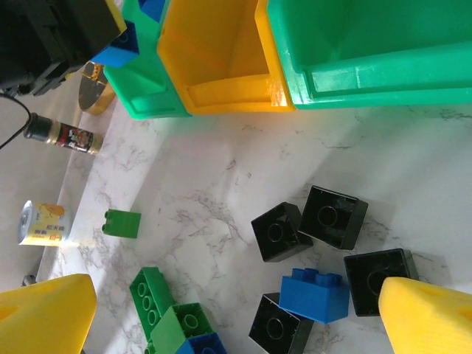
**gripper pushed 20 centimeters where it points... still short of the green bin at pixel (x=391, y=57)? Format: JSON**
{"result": false}

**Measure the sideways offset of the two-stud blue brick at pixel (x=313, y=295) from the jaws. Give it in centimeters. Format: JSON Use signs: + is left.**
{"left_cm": -4.3}

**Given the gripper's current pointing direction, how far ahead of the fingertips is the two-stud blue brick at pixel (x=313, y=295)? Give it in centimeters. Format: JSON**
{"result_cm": 5.3}

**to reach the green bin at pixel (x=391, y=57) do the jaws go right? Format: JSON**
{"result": true}

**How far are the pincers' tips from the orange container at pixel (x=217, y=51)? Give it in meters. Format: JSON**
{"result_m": 0.256}

